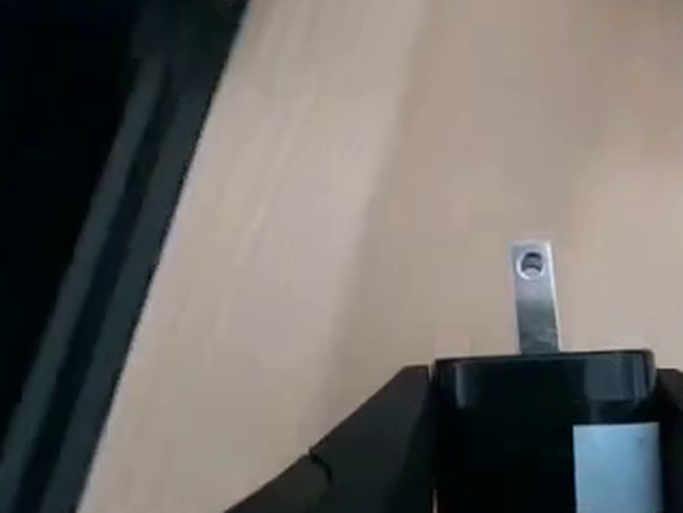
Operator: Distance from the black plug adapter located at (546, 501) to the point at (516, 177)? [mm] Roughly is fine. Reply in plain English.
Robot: Measured in 3D, the distance from the point at (516, 177) to the black plug adapter located at (546, 501) is 96 mm.
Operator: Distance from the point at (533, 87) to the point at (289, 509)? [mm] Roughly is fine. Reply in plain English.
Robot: Measured in 3D, the distance from the point at (289, 509) to the point at (533, 87) is 135 mm.
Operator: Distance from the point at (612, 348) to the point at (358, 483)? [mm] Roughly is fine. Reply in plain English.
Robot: Measured in 3D, the distance from the point at (358, 483) to the point at (612, 348) is 102 mm.
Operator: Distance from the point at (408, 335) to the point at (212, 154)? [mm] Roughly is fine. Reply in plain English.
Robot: Measured in 3D, the distance from the point at (212, 154) to the point at (408, 335) is 66 mm.
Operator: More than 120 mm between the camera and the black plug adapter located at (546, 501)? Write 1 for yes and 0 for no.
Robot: 0
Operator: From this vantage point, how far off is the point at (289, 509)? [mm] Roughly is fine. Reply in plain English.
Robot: Relative to the camera, the point at (289, 509) sits at a depth of 64 mm.
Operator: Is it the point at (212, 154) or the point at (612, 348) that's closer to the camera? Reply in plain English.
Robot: In the comparison between the point at (212, 154) and the point at (612, 348), the closer to the camera is the point at (612, 348).
